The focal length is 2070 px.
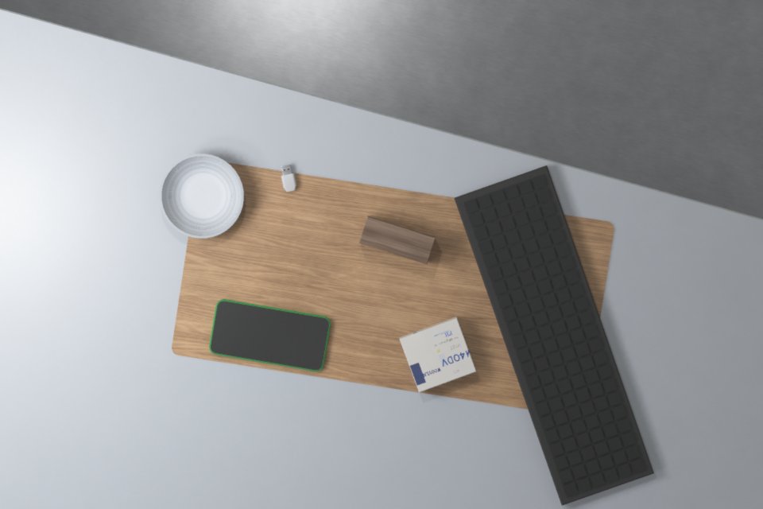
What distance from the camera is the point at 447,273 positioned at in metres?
2.752

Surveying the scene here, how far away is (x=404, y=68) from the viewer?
3.437m

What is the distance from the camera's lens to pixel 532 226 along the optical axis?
2733mm

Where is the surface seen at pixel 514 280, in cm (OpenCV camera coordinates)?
(17.6, 3.4, 273.6)

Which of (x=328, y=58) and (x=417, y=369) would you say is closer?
(x=417, y=369)

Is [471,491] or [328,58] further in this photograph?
[328,58]

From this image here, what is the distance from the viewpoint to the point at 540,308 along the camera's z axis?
2737mm

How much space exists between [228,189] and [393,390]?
34.6cm

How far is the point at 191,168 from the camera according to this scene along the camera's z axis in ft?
8.973

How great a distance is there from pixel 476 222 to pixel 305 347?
28.2 cm

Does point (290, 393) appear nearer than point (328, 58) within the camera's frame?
Yes

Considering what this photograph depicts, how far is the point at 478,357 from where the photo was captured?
275.7 cm

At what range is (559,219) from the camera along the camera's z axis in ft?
8.974

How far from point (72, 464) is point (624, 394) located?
742 millimetres

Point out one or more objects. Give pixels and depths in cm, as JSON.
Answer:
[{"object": "block", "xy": [397, 239], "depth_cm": 270.4}, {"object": "keyboard", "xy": [554, 335], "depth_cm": 274.2}]

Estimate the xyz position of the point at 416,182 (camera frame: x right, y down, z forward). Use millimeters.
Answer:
(47, -96, 2748)

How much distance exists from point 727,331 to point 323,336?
539mm

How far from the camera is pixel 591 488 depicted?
275.1 cm
